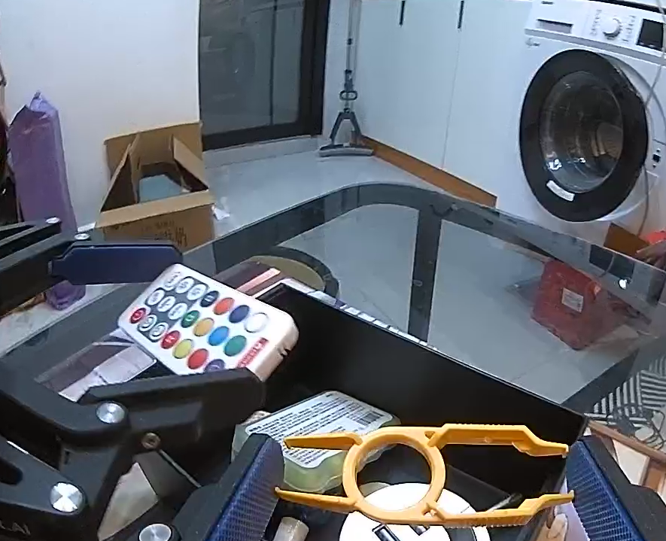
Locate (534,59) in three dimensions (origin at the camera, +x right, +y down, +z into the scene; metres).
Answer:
(0.561, -0.649, 1.181)

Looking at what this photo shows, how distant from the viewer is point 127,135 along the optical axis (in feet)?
4.415

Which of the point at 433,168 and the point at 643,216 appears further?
the point at 433,168

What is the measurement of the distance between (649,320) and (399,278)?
330 millimetres

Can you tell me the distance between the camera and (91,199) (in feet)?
4.604

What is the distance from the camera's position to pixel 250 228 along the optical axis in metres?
0.523

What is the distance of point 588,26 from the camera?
0.988 meters

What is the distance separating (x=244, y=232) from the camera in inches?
20.29

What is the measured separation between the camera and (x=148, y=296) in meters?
0.194

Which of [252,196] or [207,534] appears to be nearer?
[207,534]

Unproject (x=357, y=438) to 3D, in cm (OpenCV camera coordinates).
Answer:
(0.6, 4.5, 11.9)

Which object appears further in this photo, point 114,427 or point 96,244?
point 96,244

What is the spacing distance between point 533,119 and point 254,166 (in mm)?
1394

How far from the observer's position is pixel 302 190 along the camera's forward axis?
191.7 centimetres

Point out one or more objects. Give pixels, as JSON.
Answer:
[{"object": "yellow plastic opener", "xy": [425, 471]}, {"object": "green-lidded case", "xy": [320, 430]}]

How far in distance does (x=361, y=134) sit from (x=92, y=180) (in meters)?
1.407

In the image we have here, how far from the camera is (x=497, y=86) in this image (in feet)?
4.795

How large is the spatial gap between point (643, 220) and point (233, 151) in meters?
1.862
